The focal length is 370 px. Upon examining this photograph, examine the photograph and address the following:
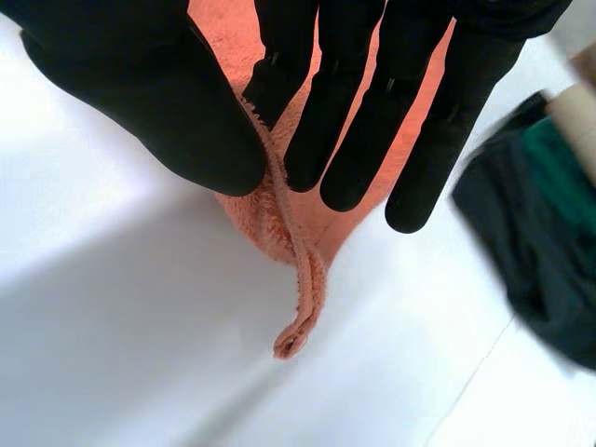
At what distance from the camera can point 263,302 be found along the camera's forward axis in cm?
21.6

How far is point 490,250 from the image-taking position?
315 mm

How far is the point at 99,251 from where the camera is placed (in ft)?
0.601

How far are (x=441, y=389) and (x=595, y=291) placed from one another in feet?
0.473

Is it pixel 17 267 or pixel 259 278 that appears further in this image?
pixel 259 278

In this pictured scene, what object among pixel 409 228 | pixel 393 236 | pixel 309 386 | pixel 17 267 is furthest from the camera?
pixel 393 236

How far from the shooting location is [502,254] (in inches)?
11.71

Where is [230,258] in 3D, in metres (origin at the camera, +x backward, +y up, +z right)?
(-0.213, -0.022, -0.037)

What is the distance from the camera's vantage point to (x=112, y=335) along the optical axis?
6.89 inches

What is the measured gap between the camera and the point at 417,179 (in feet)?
0.402

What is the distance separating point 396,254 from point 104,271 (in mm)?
193

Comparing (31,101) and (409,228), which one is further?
(31,101)

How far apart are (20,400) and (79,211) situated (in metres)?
0.087

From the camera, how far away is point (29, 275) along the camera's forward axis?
168 millimetres

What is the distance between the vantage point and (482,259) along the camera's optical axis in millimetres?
315

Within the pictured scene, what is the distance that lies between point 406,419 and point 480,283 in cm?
13.3

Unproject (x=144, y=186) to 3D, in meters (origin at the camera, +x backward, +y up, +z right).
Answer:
(-0.203, 0.019, -0.083)

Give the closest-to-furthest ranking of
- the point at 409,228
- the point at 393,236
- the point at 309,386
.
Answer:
the point at 409,228, the point at 309,386, the point at 393,236

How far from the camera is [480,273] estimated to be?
12.15 inches

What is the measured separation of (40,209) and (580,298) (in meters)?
0.365

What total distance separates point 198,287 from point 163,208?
4.8 centimetres

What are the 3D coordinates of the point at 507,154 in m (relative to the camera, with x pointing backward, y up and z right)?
(-0.289, 0.053, 0.169)

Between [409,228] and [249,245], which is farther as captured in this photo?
[249,245]
